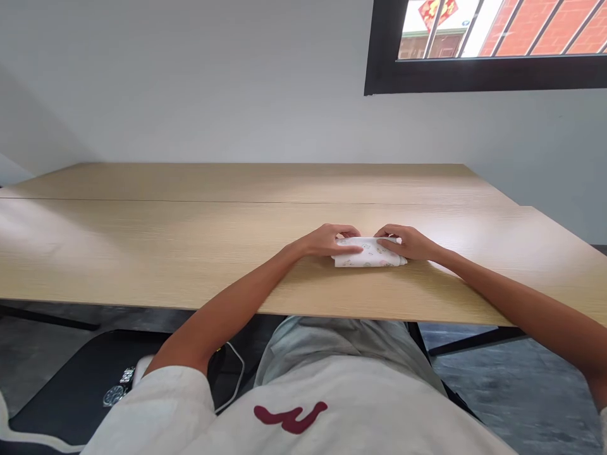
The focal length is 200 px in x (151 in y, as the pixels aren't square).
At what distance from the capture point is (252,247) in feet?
1.577

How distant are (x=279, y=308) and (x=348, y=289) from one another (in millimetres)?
126

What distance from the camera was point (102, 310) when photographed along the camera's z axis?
1.175 meters

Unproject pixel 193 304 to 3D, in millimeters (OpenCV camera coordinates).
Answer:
(-189, 179, 368)

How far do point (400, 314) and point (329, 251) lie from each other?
0.179 metres

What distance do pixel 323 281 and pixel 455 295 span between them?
0.763 ft

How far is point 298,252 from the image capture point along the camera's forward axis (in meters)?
0.358

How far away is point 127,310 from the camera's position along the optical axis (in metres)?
1.167

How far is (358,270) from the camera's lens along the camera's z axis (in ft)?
1.226

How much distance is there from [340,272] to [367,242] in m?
0.100

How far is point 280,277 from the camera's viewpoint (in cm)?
35.0

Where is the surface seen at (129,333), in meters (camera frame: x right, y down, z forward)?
(-0.553, 0.450, 0.702)

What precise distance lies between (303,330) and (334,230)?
0.922ft

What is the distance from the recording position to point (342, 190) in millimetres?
649

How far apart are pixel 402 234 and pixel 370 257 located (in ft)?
0.275

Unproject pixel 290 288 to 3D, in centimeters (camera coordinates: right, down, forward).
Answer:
(-2.2, 14.8, 36.5)

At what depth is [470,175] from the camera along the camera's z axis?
2.228ft

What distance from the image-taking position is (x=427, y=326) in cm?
94.1
